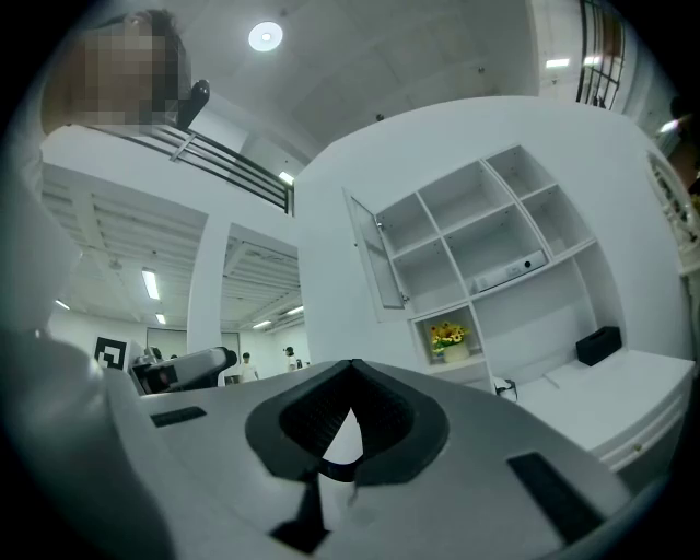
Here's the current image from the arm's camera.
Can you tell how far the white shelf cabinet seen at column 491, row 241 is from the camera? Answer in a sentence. The estimated depth of the white shelf cabinet seen at column 491, row 241 from the camera is 29.4 inches.
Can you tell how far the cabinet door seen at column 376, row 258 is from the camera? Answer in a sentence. The estimated depth of the cabinet door seen at column 376, row 258 from the camera is 27.2 inches.
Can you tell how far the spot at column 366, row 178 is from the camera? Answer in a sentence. The estimated depth of the spot at column 366, row 178 from the camera is 55.0 inches.
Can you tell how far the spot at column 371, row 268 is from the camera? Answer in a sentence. The estimated depth of the spot at column 371, row 268 from the camera is 23.8 inches.
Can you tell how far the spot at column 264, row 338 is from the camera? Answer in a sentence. The estimated depth of the spot at column 264, row 338 from the camera is 216.7 inches.
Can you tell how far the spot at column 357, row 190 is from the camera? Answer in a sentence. The estimated depth of the spot at column 357, row 190 from the camera is 56.4 inches.
